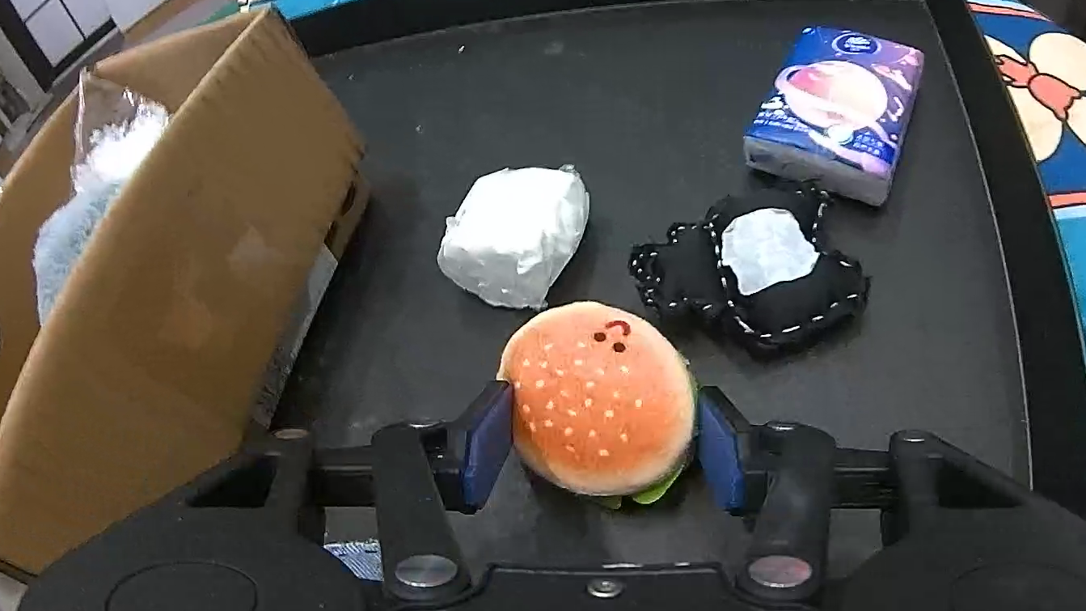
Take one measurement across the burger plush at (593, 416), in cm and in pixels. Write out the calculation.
Real size ≈ 4.3 cm
Edges: (570, 493), (625, 312)
Size in the image = √((625 − 570)² + (493 − 312)²) = 189 px
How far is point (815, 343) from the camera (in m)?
0.17
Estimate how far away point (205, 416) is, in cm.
14.4
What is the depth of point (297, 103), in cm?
18.4
